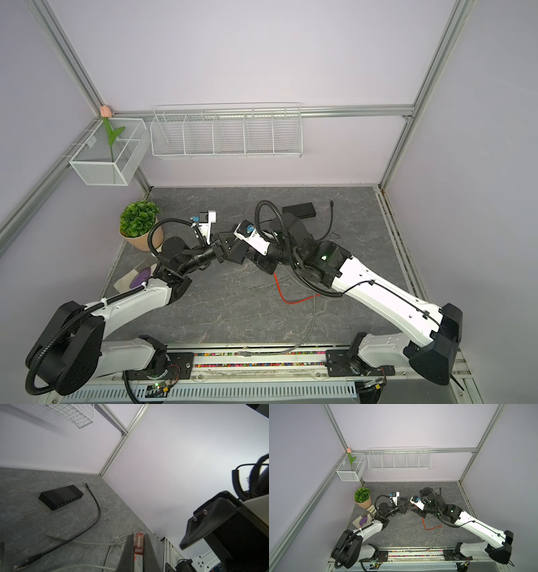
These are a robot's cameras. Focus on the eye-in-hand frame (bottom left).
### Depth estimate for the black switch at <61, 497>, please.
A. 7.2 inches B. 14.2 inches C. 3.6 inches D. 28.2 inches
B

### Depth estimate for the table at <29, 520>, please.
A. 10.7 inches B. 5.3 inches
A

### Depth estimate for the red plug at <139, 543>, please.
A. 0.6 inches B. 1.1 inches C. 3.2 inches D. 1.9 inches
C

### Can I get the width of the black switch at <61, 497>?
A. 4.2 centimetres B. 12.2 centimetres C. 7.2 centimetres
C

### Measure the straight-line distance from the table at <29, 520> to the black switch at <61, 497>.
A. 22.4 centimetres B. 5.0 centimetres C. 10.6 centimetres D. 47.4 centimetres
C

